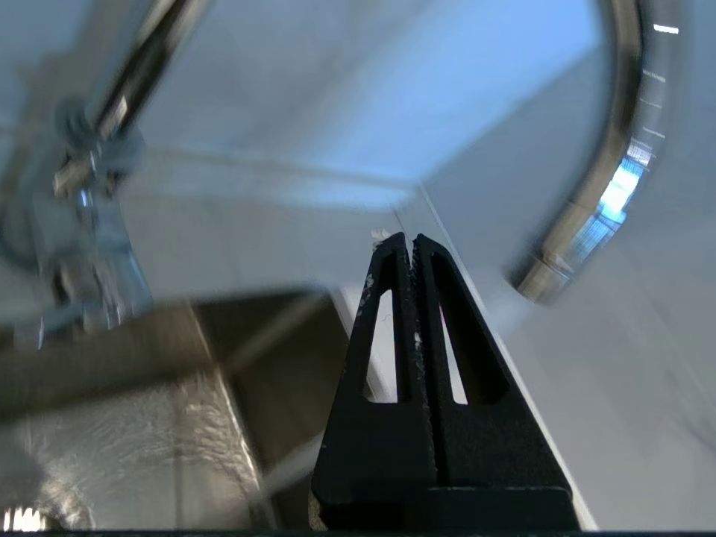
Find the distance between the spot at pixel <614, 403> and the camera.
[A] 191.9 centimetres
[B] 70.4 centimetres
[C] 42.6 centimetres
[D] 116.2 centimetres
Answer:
C
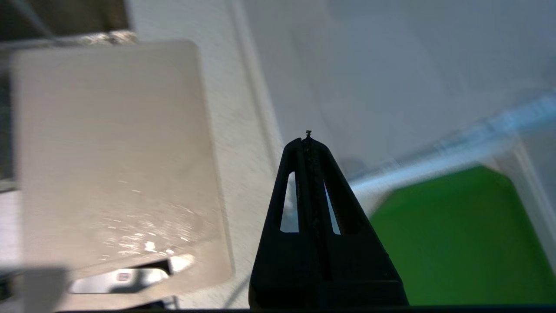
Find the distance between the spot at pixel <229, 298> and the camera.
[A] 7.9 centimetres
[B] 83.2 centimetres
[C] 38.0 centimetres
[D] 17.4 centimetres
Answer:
C
